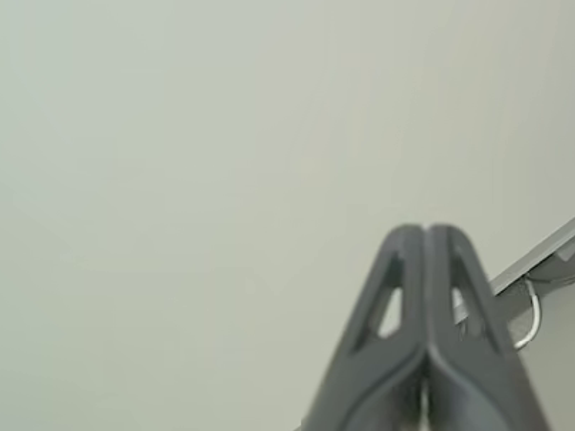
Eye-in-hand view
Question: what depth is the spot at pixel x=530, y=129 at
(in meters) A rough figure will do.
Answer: 0.70 m

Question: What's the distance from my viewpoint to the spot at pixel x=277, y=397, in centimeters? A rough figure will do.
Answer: 89 cm

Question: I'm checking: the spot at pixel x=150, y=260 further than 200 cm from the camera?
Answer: no

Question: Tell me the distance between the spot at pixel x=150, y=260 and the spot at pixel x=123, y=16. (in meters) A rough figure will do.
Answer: 0.26 m

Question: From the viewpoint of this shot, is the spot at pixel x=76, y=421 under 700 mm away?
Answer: no

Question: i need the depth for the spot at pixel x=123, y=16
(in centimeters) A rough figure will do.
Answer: 67 cm

